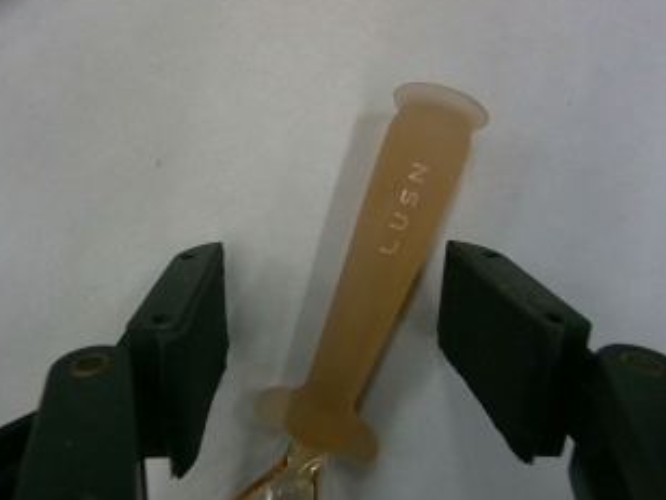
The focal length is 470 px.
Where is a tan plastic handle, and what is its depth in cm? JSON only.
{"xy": [437, 120], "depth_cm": 10.0}
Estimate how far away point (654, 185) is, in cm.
11.1
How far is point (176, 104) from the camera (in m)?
0.112
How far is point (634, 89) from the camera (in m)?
0.113
